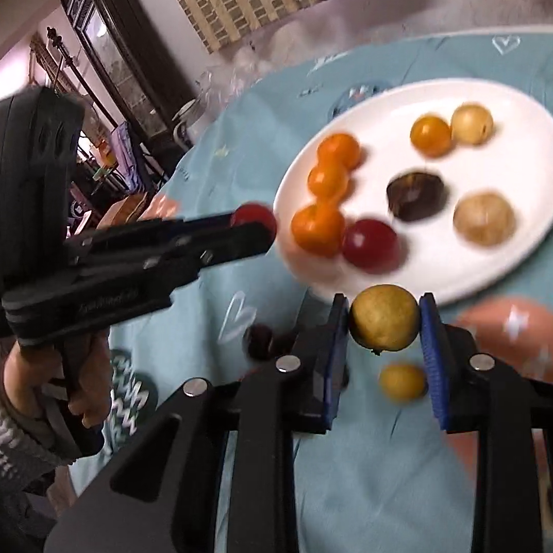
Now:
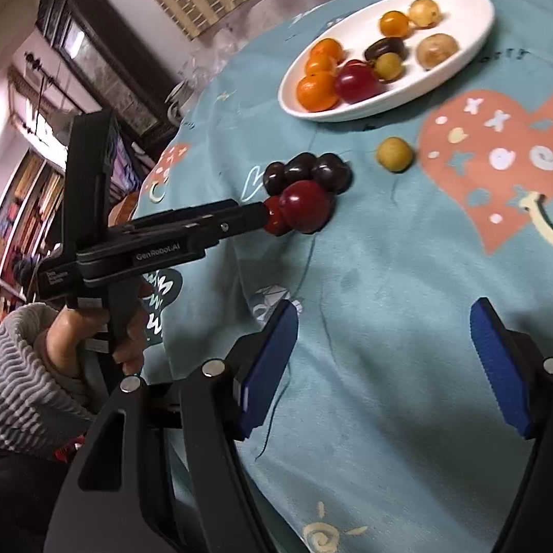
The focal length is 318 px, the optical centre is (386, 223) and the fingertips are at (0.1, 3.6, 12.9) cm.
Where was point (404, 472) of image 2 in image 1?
out of view
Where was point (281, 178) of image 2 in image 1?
[263, 350]
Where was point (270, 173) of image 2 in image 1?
[252, 340]
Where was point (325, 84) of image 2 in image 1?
[329, 226]
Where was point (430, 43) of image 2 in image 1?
[477, 208]
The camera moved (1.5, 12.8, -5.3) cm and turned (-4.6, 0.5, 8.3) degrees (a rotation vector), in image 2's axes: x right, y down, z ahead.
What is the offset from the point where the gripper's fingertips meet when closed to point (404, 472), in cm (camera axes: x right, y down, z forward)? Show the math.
Same point in image 1: out of view, so can't triangulate
Depth by eye: about 12.6 cm
Right of the camera: about 0.9 cm
Down from the camera: about 12.8 cm
From the fingertips = (right, down, depth) - fingertips = (0.9, 12.8, 12.6) - (0.1, 3.6, 12.9) = (0.8, 9.2, -0.3) cm
Between the fingers? no
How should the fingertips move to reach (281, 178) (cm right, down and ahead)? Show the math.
Same point in image 1: (263, 350)
Lens distortion: too large to triangulate
Depth by eye: about 26.6 cm
Right of the camera: about -9.3 cm
Down from the camera: about -4.0 cm
From the fingertips = (right, down, depth) - fingertips = (-9.3, -4.0, 26.6) - (0.1, 3.6, 12.9) = (-9.4, -7.6, 13.7) cm
Between the fingers? no
